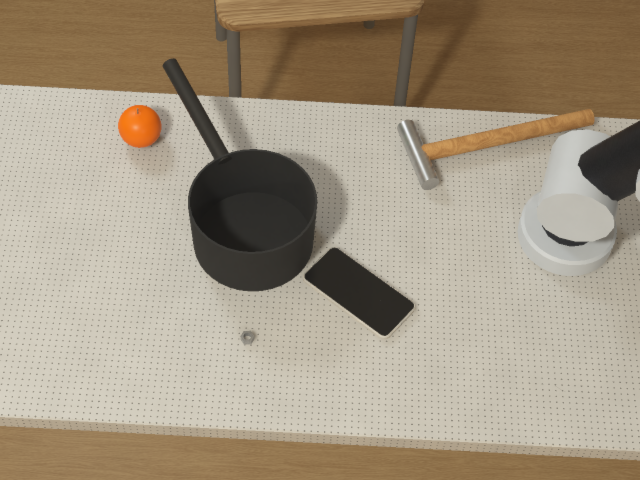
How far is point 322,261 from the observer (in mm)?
1678

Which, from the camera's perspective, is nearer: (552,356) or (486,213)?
(552,356)

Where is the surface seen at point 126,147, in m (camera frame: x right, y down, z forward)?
(-0.279, -0.133, 1.788)

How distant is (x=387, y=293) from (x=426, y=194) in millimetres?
182

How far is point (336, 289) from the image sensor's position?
1654 mm

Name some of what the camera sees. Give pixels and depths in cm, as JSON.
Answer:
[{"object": "phone", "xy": [359, 293], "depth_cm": 165.2}]

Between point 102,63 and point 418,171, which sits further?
point 102,63

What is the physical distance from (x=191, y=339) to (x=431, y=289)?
328mm

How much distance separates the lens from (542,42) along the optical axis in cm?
317.5

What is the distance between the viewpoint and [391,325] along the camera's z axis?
1.62 meters

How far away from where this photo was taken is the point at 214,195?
1.71m

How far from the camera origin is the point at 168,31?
3154 millimetres

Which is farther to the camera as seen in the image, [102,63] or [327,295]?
[102,63]

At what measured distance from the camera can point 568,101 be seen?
3.07 m

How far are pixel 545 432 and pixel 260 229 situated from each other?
47.2cm

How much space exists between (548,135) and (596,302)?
0.29m

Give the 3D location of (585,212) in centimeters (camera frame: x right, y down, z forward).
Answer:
(33.8, -3.5, 157.9)

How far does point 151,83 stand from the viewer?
3055mm
